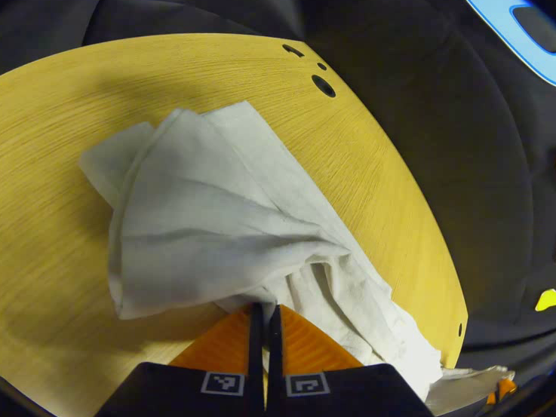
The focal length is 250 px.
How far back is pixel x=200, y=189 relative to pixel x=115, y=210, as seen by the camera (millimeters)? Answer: 30 mm
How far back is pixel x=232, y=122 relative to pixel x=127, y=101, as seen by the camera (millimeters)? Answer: 54 mm
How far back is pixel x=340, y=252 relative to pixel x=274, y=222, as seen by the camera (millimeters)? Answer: 25 mm
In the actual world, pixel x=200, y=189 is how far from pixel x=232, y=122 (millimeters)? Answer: 79 mm
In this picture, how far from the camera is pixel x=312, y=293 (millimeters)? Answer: 165 mm
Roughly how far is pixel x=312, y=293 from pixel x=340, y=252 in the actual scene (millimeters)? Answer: 42 mm
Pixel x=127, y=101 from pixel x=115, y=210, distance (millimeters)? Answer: 87 mm
